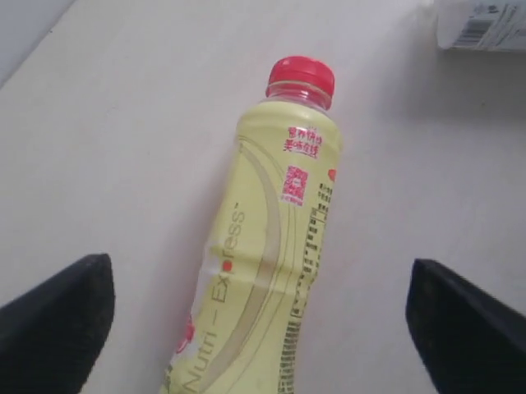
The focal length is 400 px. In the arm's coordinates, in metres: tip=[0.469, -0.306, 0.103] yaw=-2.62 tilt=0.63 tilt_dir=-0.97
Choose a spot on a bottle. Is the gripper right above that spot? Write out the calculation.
Bottle: pixel (260, 267)
Going straight down, the gripper lands at: (274, 287)
Error right in the picture ≈ -0.006 m
Error up in the picture ≈ 0.009 m
Picture right, in the arm's axes = (cos(yaw), sin(yaw)) = (cos(-2.62), sin(-2.62)) = (-0.867, -0.498)
Picture up, in the arm's axes = (-sin(yaw), cos(yaw)) = (0.498, -0.867)
Move = error right × picture right + error up × picture up = -0.006 × (-0.867, -0.498) + 0.009 × (0.498, -0.867) = (0.010, -0.005) m
Goal = tip + move = (0.469, -0.306) + (0.010, -0.005) = (0.479, -0.311) m
Length of the move = √(0.010² + (-0.005)²) = 0.011 m
Lined up (within 0.02 m)? 0.011 < 0.02, so yes
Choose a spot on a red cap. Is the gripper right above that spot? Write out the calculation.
Red cap: pixel (302, 69)
Going straight down, the gripper lands at: (274, 287)
Error right in the picture ≈ 0.016 m
Error up in the picture ≈ 0.121 m
Picture right, in the arm's axes = (cos(yaw), sin(yaw)) = (cos(-2.62), sin(-2.62)) = (-0.867, -0.498)
Picture up, in the arm's axes = (-sin(yaw), cos(yaw)) = (0.498, -0.867)
Move = error right × picture right + error up × picture up = 0.016 × (-0.867, -0.498) + 0.121 × (0.498, -0.867) = (0.046, -0.113) m
Goal = tip + move = (0.469, -0.306) + (0.046, -0.113) = (0.515, -0.419) m
Length of the move = √(0.046² + (-0.113)²) = 0.122 m
Lined up (within 0.02 m)? 0.122 ≥ 0.02, so no
